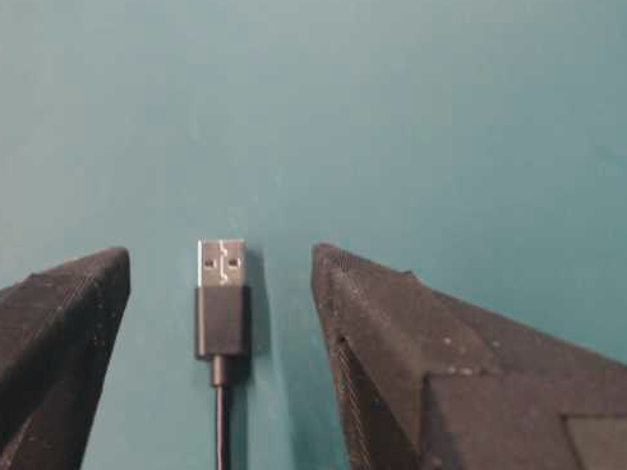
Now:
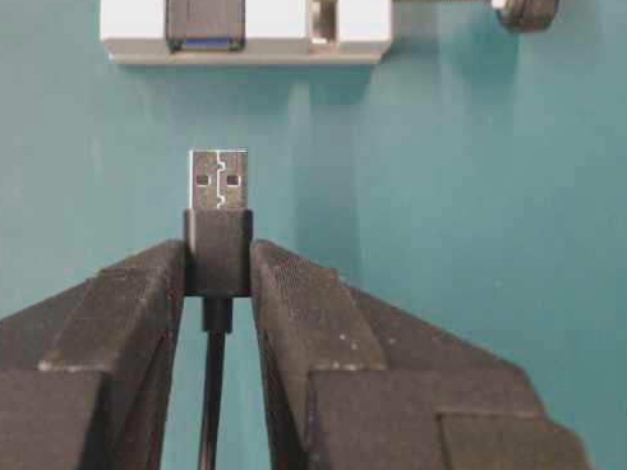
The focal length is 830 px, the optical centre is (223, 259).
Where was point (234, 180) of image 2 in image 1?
moved
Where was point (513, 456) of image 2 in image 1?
on the gripper
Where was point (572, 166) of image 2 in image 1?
out of view
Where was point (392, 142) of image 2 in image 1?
out of view
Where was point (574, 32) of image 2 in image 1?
out of view
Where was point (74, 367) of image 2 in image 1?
on the gripper
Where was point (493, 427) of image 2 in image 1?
on the gripper
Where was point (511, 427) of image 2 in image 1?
on the gripper
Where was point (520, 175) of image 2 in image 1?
out of view
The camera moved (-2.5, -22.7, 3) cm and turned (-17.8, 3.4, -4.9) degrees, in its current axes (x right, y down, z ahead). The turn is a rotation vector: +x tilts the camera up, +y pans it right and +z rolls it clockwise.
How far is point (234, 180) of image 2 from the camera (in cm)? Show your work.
Same point in image 1: it moved, so can't triangulate
Depth by eye ≈ 16.6 cm
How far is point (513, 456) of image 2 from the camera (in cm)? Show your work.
Same point in image 1: it moves with the camera, so can't triangulate
Depth by eye ≈ 7.3 cm
